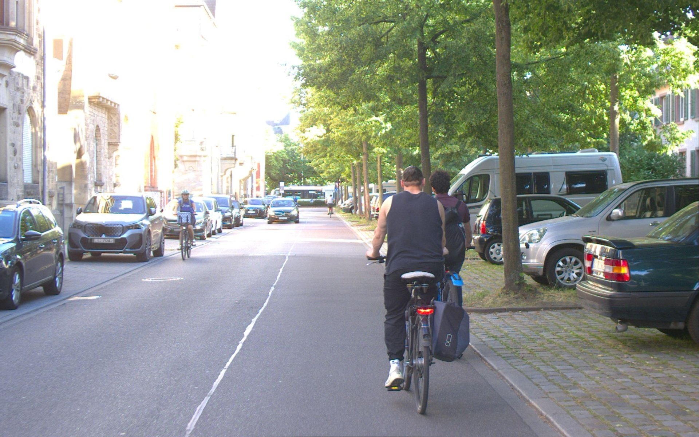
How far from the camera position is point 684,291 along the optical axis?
11.4 metres

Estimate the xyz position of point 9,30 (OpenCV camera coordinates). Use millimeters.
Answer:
(-8089, -4372, 29878)

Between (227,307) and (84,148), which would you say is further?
(84,148)

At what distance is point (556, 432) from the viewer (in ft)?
27.3

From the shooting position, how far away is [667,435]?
802 cm

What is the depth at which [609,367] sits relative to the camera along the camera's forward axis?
36.7 ft

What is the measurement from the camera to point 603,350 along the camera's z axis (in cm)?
1228

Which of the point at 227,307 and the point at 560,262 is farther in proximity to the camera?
the point at 560,262

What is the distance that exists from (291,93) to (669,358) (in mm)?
55557

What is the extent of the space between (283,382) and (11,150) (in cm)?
2341

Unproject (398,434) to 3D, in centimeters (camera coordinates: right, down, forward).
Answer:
(33, 141, 802)

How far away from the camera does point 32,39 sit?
101 ft

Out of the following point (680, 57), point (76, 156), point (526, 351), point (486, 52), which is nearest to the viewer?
point (526, 351)

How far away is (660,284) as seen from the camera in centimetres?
1148

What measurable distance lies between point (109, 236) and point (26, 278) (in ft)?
36.8

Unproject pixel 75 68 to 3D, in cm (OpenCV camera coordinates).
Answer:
(-933, -496, 4278)

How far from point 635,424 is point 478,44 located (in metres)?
19.2

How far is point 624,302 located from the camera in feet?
38.1

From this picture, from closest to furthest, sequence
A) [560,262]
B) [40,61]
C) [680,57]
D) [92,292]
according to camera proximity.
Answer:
[560,262], [92,292], [40,61], [680,57]

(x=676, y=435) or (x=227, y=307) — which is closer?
(x=676, y=435)

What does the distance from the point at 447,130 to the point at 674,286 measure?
17.5 metres

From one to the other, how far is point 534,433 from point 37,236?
36.7ft

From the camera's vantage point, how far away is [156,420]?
846 centimetres
